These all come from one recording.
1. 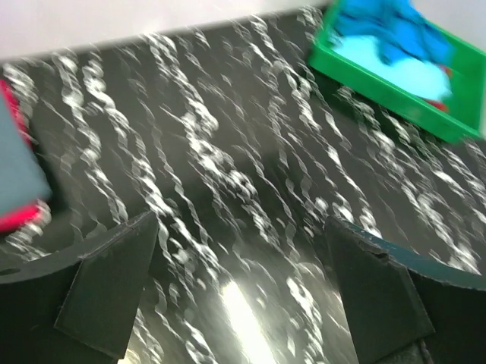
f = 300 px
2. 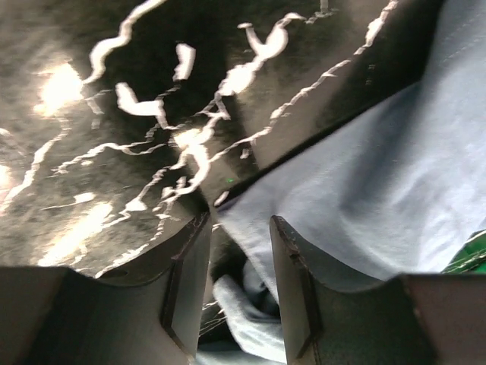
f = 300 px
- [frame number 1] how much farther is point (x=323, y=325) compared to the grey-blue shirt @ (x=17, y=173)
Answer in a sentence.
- The distance from the camera to point (x=323, y=325) minus the distance to the grey-blue shirt @ (x=17, y=173) comes out to 7.8cm.
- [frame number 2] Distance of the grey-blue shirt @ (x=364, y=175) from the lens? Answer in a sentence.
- Relative to the camera, the grey-blue shirt @ (x=364, y=175) sits at a depth of 14.2cm.
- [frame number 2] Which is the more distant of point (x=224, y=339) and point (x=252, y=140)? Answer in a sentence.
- Of point (x=224, y=339) and point (x=252, y=140), the one farther from the camera is point (x=224, y=339).
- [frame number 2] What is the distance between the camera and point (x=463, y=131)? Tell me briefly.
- Point (x=463, y=131) lies at roughly 12.8cm from the camera.
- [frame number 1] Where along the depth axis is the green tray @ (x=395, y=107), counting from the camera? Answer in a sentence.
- The camera sees the green tray @ (x=395, y=107) at a depth of 60.1cm.
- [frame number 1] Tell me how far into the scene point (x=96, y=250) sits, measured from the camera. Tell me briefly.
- The camera is separated from point (x=96, y=250) by 9.3cm.
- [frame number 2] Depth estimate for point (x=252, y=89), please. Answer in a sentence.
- Relative to the camera, point (x=252, y=89) sits at a depth of 10.8cm.
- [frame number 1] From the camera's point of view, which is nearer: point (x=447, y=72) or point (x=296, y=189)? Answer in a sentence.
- Point (x=447, y=72) and point (x=296, y=189) differ in depth, and the closer of them is point (x=296, y=189).
